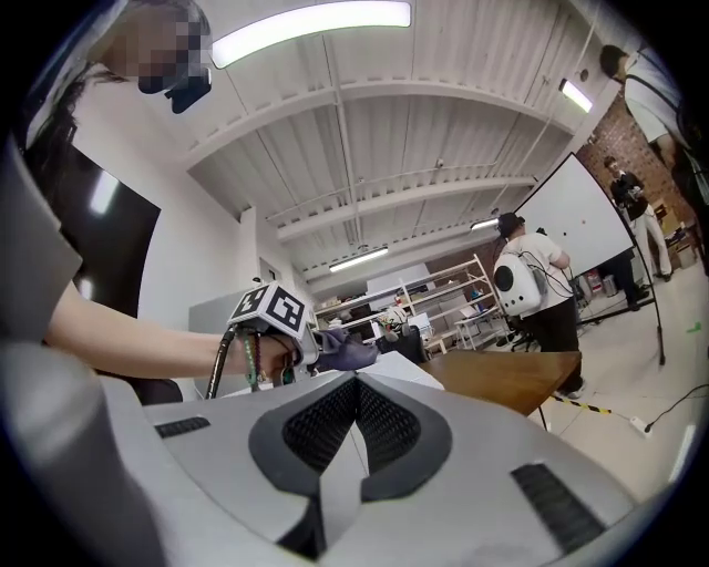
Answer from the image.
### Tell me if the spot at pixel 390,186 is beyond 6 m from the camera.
no

